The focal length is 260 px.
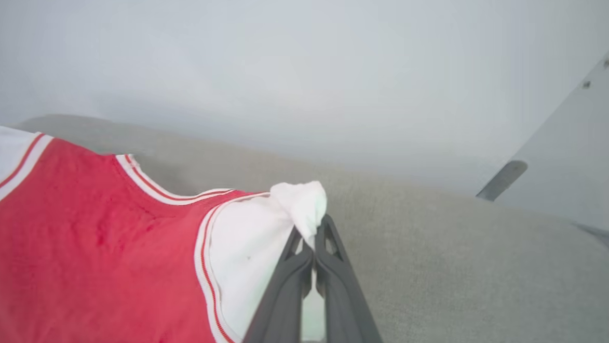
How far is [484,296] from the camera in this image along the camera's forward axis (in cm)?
28.1

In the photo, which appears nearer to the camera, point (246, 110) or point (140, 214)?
point (140, 214)

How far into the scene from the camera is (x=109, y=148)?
17.25 inches

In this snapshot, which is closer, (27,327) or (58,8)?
(27,327)

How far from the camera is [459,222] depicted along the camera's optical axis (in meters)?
0.339

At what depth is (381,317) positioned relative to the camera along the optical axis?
267 millimetres

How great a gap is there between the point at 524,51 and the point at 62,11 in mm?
725

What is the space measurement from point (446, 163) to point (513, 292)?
269 millimetres

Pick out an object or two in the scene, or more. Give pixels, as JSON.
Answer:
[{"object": "dark slanted bar", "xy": [500, 180]}]

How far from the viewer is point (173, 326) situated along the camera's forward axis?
8.58 inches

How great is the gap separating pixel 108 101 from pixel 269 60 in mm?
454

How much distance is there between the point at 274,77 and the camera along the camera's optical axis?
17.59 inches

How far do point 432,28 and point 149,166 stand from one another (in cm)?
45.0

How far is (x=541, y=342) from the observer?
253 mm

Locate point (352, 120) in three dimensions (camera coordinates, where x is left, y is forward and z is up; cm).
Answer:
(-9.0, 47.7, 9.4)

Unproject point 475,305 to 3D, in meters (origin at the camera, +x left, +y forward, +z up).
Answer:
(-0.189, 0.274, -0.149)

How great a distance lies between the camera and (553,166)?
1.568 ft

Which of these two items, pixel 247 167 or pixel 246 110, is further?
pixel 246 110
